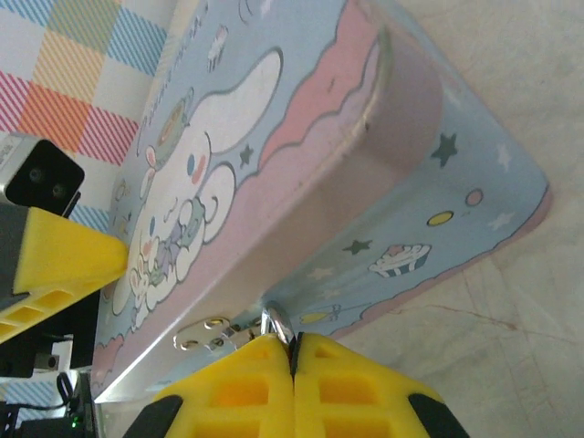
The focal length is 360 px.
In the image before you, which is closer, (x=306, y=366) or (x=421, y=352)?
(x=306, y=366)

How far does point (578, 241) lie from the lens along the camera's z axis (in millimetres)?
89

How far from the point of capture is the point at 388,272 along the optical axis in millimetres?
96

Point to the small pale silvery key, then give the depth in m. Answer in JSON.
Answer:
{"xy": [278, 321], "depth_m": 0.090}

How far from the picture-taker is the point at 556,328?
3.49 inches

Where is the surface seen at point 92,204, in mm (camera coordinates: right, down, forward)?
(-357, -28, 651)

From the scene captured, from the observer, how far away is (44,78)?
57.3 centimetres

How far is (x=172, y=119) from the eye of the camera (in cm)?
14.1

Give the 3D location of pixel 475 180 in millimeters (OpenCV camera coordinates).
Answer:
(37, -8, 70)

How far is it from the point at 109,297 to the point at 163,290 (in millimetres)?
70

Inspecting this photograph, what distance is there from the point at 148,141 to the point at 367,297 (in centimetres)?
12.1

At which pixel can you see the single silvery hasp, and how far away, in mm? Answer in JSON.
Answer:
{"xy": [205, 340], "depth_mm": 104}

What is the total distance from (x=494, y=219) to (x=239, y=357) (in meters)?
0.067

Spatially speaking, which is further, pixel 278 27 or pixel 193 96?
pixel 193 96

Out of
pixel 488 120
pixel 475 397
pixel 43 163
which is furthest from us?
pixel 43 163

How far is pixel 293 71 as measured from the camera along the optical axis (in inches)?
2.82

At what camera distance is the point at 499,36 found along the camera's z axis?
11.9 centimetres

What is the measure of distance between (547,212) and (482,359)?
0.045 metres

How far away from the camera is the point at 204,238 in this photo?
0.296 feet
